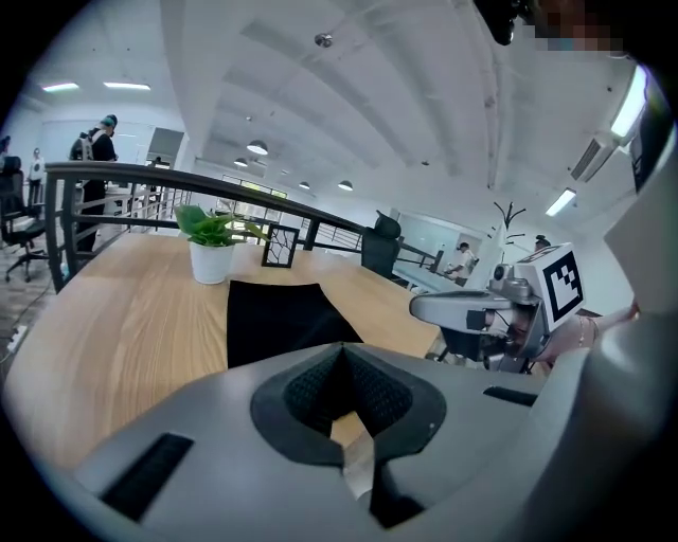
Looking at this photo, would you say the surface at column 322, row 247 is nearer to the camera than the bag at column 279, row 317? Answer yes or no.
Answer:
no
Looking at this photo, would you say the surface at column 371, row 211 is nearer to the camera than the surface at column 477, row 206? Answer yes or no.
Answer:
no
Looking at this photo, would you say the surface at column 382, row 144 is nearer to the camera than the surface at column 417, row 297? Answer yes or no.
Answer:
no
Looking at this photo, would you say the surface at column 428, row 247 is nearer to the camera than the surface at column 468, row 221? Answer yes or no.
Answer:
no
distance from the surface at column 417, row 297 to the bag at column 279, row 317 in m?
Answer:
0.26m
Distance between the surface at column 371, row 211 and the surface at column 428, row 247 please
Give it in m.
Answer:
2.43m
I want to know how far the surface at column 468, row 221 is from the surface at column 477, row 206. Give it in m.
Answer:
0.50m
